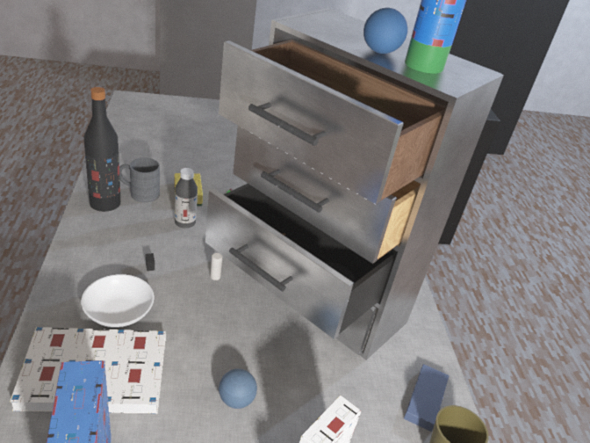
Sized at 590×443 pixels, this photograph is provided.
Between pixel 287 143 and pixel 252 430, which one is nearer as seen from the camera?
pixel 287 143

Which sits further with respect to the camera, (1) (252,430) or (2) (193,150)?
(2) (193,150)

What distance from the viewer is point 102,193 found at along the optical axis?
51.99 inches

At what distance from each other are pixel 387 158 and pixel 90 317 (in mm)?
642

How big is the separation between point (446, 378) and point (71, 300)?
749mm

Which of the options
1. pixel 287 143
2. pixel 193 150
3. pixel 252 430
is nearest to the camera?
pixel 287 143

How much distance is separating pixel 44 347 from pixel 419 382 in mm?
685

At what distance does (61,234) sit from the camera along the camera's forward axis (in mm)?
1264

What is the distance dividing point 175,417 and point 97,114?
2.210ft

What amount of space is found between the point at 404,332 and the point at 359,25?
0.616 m

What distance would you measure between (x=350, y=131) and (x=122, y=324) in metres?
0.578

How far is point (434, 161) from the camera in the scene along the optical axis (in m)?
0.840

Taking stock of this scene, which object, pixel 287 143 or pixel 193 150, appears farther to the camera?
pixel 193 150

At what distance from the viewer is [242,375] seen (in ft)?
3.120

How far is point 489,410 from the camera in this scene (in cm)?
182.8

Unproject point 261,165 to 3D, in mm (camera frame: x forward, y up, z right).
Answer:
(986, 98, -60)

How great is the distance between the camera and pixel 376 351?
1.130 m

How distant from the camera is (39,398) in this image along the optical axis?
2.955ft

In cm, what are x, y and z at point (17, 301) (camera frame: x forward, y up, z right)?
(188.1, -27.2, -94.8)

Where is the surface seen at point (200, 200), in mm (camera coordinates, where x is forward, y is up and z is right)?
(1418, 53, -240)

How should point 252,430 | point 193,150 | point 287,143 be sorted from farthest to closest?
point 193,150 → point 252,430 → point 287,143

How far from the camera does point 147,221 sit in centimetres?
134.9

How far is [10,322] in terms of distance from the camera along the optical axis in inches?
71.09
